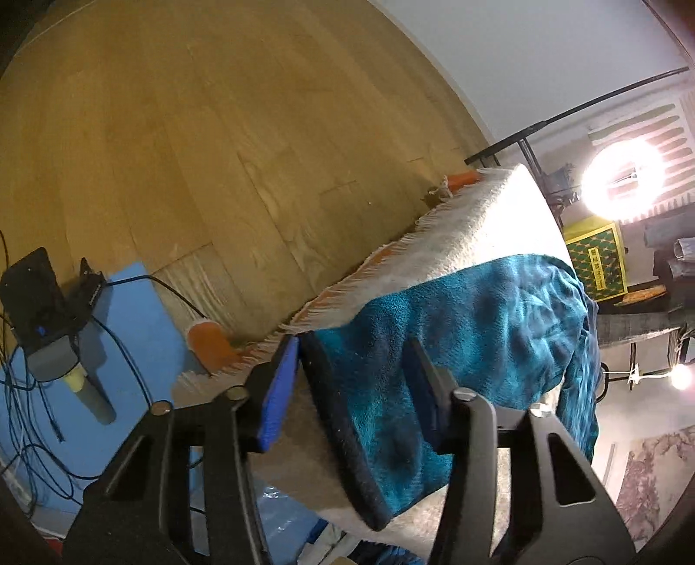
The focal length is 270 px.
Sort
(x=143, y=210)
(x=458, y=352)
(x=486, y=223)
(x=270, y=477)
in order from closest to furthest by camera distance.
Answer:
(x=270, y=477) < (x=458, y=352) < (x=486, y=223) < (x=143, y=210)

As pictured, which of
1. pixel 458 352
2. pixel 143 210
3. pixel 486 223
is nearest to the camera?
pixel 458 352

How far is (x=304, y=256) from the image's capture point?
0.503 m

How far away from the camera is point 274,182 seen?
50.6 centimetres

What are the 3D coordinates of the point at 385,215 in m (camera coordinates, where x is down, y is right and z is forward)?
(-0.155, 0.097, 0.647)

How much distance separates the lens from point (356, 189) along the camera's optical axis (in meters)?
0.616

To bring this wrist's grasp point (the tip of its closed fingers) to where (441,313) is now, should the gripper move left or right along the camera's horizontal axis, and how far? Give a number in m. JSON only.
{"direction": "right", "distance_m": 0.063}

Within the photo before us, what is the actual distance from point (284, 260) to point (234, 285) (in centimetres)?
10.4

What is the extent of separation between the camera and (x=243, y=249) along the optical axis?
1.447 ft

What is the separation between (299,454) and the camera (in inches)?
4.48

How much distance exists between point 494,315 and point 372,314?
11.3 cm

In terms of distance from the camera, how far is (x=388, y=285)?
0.595 feet

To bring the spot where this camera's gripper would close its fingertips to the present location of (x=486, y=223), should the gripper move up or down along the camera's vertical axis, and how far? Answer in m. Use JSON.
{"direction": "up", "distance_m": 0.091}

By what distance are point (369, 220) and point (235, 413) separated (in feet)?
1.906

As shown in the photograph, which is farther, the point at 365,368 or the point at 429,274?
the point at 429,274

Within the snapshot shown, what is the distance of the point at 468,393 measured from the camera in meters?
0.074

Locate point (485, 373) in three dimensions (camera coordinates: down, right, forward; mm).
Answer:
(71, 103, 171)

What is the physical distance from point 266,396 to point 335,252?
1.561 feet

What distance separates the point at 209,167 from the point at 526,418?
559mm

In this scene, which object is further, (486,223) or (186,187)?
(186,187)

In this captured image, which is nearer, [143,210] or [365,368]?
[365,368]

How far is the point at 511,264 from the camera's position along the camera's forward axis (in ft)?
0.750

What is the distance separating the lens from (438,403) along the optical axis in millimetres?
73

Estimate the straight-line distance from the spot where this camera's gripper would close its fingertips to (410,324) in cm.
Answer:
4.5

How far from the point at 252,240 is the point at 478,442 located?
462mm

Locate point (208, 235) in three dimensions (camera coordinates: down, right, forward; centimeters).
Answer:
(-7.3, -23.7, 41.3)

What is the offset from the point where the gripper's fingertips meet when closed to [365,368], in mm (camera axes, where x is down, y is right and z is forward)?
(11, 10, 0)
